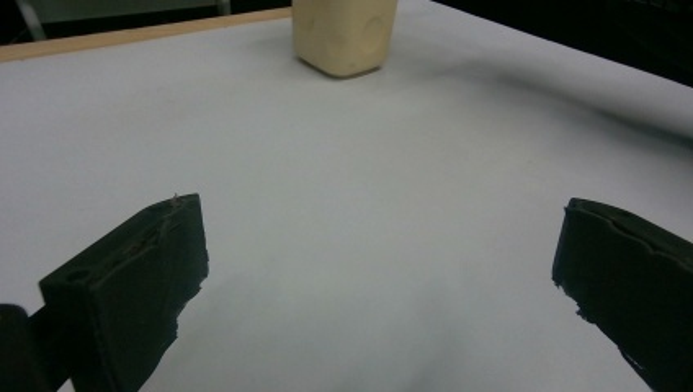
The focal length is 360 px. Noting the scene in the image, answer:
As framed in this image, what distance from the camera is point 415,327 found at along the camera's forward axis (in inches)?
6.58

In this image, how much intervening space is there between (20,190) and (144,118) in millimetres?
93

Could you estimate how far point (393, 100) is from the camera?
0.336 meters

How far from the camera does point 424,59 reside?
16.62 inches

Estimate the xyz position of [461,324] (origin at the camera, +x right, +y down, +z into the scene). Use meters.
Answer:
(0.056, 0.062, 0.171)

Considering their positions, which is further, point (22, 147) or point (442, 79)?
point (442, 79)

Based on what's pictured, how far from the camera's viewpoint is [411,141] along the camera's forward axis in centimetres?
28.6

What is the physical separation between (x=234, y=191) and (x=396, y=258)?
0.349 feet

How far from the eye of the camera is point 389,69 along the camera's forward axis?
38.9 centimetres

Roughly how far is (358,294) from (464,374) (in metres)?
0.058

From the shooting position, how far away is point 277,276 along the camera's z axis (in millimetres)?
179

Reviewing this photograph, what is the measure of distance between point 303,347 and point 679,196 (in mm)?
305

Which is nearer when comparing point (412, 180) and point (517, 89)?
point (412, 180)

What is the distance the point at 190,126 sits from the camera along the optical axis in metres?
0.266

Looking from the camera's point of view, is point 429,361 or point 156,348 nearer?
point 156,348

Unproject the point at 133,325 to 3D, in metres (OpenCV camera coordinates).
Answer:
(-0.037, 0.023, 0.061)

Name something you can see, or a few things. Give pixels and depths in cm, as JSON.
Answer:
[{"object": "cup", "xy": [344, 36], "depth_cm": 32.3}]

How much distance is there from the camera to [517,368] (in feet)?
0.518
